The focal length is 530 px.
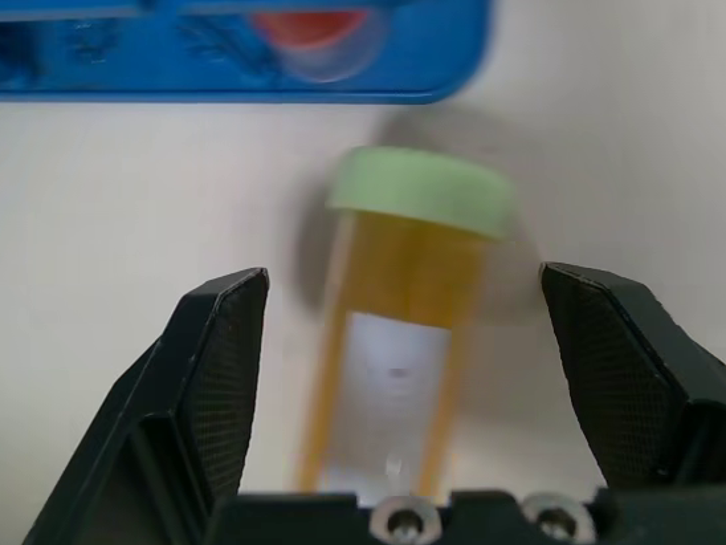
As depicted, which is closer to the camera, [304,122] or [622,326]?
[622,326]

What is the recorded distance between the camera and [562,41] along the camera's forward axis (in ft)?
0.367

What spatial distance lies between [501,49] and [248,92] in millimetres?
59

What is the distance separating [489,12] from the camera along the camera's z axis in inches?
4.42

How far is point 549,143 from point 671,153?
24mm

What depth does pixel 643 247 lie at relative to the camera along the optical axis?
106 millimetres

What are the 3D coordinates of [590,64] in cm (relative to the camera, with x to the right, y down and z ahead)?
(4.8, -4.4, 11.1)

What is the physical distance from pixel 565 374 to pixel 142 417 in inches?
3.04

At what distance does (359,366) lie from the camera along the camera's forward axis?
103mm

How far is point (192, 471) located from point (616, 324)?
0.199 ft

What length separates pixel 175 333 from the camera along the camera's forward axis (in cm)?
7.3

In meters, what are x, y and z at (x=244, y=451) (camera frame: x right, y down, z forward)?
(-0.019, 0.028, 0.085)

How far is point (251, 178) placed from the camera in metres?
0.128

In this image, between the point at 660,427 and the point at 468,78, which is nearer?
the point at 660,427

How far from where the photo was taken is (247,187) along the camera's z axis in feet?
0.419

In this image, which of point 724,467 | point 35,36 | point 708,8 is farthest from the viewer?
point 35,36

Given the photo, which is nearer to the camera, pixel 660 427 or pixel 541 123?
pixel 660 427

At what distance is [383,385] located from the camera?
0.102 m

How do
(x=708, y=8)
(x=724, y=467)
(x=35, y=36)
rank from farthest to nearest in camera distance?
(x=35, y=36) > (x=708, y=8) > (x=724, y=467)

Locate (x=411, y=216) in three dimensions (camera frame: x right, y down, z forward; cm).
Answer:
(0.8, -1.0, 9.3)

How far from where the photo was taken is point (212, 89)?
0.423 ft

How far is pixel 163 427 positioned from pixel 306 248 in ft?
0.217

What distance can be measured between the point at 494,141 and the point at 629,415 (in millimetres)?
63
